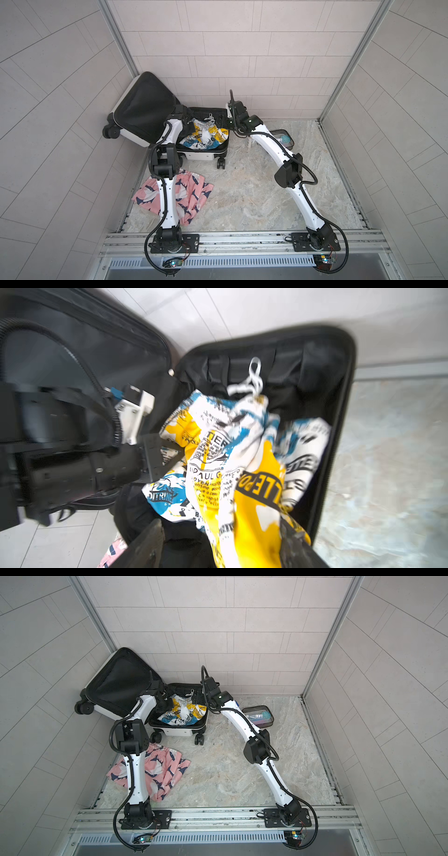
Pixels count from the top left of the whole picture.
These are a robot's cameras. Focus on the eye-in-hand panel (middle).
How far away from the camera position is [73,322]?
29.7cm

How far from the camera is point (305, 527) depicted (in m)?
0.15

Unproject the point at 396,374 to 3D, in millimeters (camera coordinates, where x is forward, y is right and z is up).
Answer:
(231, 265, 88)

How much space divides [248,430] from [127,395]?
0.21m

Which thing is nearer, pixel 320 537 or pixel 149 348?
pixel 320 537

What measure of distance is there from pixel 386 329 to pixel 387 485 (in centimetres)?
19.2

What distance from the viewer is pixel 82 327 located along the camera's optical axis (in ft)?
1.00

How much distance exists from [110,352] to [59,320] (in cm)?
8.5

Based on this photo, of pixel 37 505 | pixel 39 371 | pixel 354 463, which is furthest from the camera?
pixel 39 371

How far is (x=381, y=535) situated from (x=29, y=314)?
626 mm

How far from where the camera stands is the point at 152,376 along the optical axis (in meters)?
0.36

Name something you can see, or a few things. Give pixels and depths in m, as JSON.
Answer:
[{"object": "looped white drawstring", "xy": [254, 377], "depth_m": 0.270}]

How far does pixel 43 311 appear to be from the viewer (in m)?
0.28

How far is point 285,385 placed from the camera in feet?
0.84

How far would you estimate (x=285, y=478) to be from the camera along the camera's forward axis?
0.532ft

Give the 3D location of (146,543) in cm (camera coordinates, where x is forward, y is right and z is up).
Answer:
(7.4, -3.3, -4.6)

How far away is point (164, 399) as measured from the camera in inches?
13.98

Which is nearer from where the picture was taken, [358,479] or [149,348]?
[358,479]
